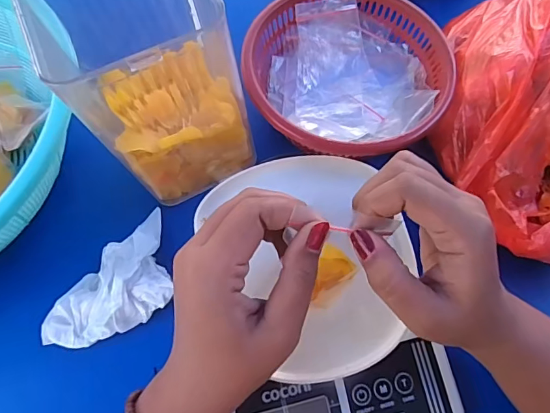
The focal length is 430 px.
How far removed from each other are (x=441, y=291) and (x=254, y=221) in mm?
106

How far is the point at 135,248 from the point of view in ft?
1.173

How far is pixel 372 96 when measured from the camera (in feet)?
1.260

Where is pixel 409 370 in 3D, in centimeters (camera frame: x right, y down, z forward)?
(9.5, 11.4, 31.0)

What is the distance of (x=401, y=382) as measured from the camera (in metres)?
0.308

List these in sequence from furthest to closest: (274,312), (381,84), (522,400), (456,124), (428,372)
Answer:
(381,84) → (456,124) → (428,372) → (522,400) → (274,312)

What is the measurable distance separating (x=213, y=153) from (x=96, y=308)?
14.4 cm

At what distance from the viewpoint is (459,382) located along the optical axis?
1.017ft

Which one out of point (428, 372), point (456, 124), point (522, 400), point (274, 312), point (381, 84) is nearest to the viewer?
point (274, 312)

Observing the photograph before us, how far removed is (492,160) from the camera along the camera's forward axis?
32.0 cm

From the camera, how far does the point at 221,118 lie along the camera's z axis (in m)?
0.311

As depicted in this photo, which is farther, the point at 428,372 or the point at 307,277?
the point at 428,372

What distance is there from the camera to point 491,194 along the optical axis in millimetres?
310

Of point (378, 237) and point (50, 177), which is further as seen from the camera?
point (50, 177)

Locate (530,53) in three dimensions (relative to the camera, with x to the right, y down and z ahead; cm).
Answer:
(20.6, -12.4, 32.0)

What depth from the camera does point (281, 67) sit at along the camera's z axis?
1.312ft

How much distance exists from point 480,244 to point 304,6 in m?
0.276

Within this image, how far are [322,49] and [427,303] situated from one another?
0.268m

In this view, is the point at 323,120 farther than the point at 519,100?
Yes

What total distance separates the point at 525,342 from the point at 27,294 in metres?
0.363

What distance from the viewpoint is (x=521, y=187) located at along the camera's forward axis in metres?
0.318

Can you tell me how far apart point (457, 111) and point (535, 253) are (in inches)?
4.93

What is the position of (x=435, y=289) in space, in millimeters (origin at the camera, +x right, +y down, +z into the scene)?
(87, 44, 231)
